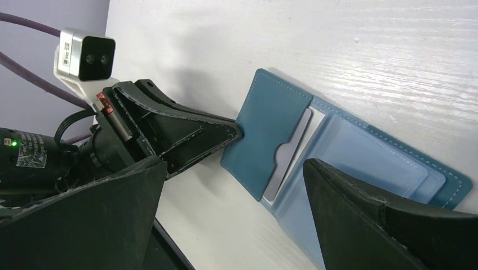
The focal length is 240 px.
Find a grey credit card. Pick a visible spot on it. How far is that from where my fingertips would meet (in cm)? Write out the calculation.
Where the fingertips would meet: at (233, 163), depth ≈ 14.9 cm
Grey credit card: at (286, 150), depth ≈ 20.0 cm
Ahead = object depth - fingertip depth = 20.0 - 14.9 = 5.1 cm
Right of the fingertips ≈ 4.3 cm
Down from the fingertips ≈ -0.5 cm
Straight-line distance = √(ahead² + right² + down²) = √(5.1² + 4.3² + (-0.5)²) = 6.7 cm
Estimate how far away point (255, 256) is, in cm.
22.3
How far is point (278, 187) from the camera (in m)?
0.204
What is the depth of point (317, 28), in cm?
18.5
